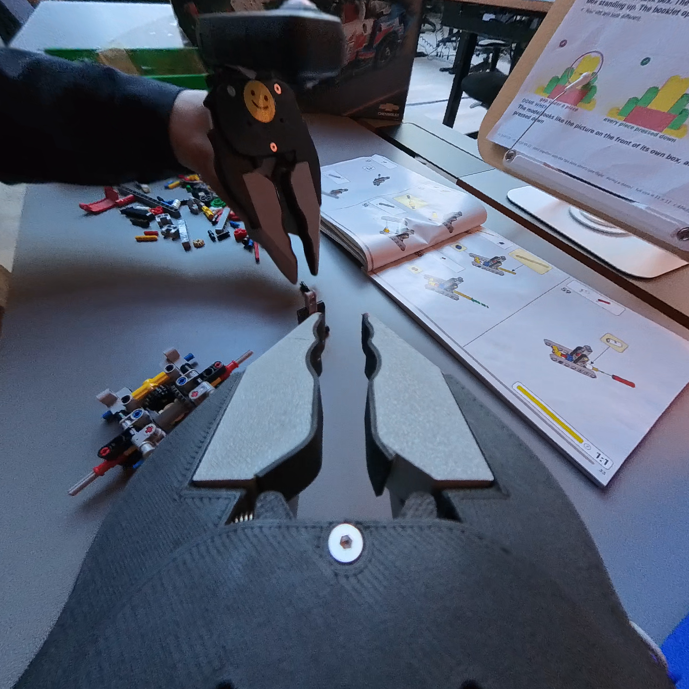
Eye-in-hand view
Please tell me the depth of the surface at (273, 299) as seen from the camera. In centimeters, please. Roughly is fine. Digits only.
29
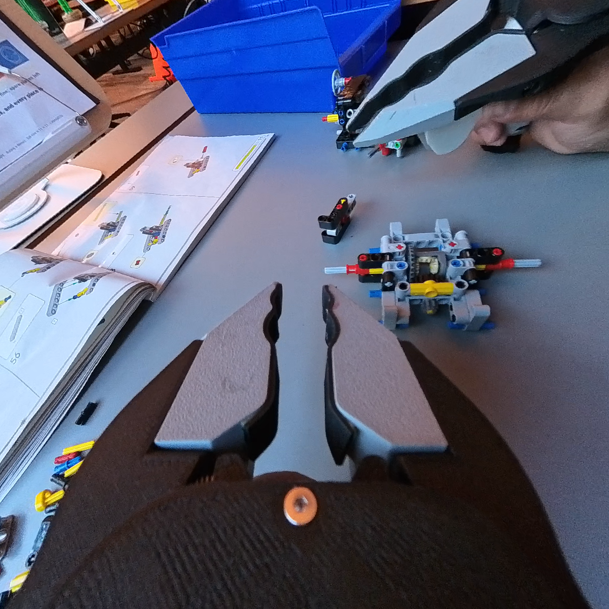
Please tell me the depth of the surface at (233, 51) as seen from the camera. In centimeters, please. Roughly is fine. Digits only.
37
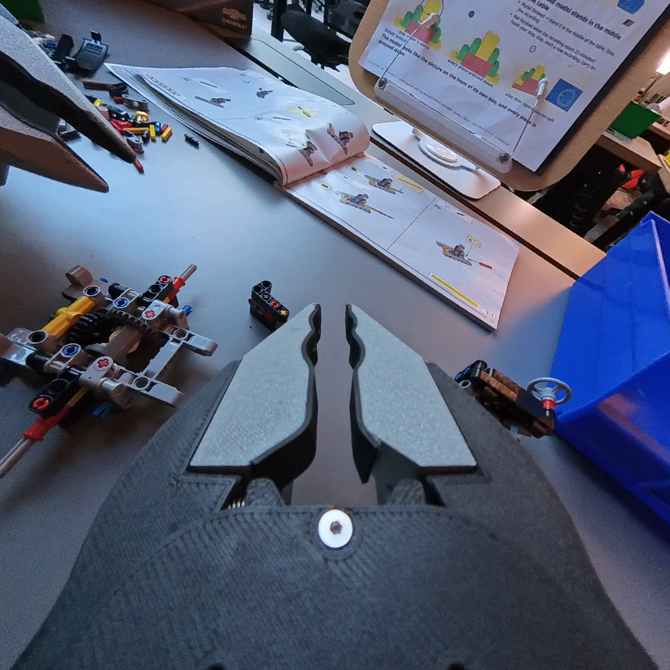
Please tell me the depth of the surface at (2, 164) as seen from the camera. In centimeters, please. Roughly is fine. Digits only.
15
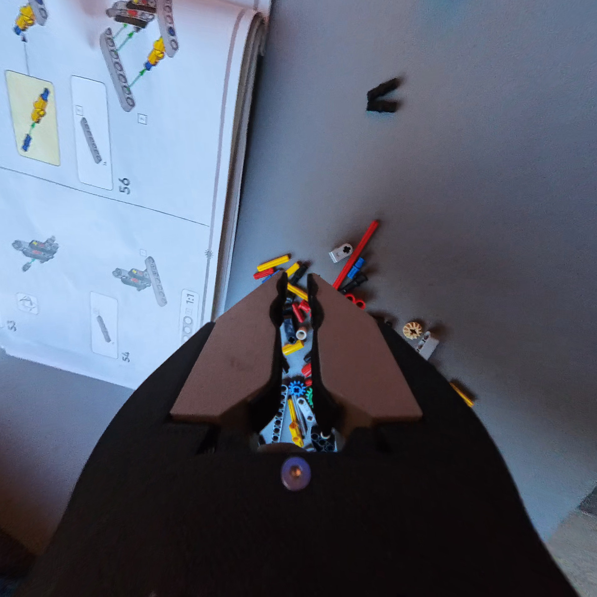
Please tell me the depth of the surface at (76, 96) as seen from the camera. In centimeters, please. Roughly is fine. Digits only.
14
